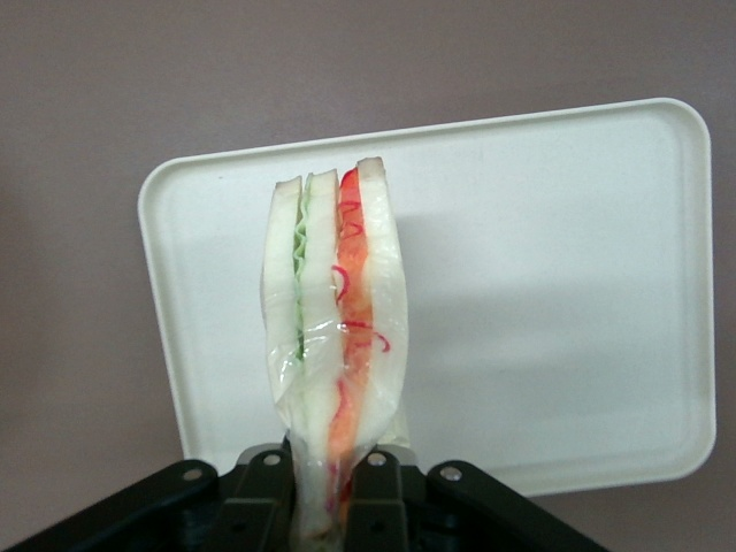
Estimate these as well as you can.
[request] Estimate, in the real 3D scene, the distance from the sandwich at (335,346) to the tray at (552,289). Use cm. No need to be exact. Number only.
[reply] 23
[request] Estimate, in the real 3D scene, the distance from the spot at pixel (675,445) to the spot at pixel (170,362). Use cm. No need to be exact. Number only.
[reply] 38
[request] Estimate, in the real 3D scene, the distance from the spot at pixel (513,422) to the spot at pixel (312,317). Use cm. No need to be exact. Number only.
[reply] 25
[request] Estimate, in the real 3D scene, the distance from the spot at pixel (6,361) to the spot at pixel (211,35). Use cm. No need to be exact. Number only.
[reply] 28
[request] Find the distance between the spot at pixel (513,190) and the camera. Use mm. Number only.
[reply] 309
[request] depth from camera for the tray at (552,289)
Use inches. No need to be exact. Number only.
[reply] 13
